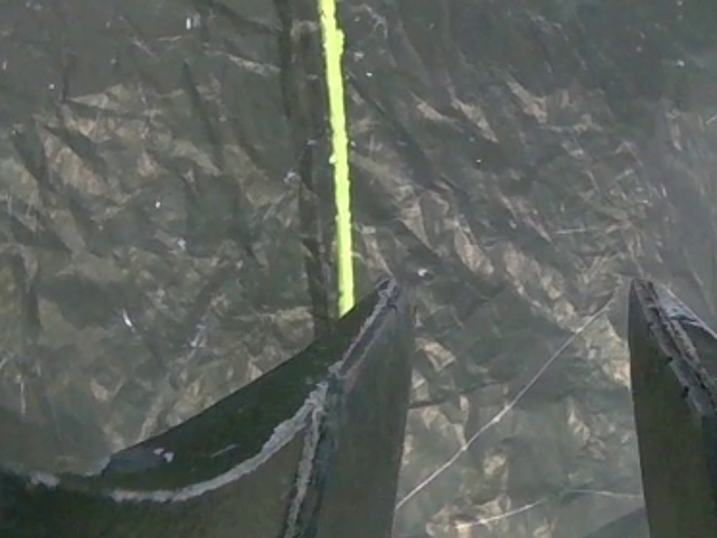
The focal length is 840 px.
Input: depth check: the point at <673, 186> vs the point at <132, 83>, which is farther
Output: the point at <673, 186>
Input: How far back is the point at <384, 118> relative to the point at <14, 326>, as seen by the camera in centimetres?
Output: 6.2 cm
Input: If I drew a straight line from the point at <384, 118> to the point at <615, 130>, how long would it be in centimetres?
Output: 11.3 cm
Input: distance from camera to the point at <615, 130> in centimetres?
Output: 35.3 cm
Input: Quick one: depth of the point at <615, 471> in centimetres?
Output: 32.3 cm
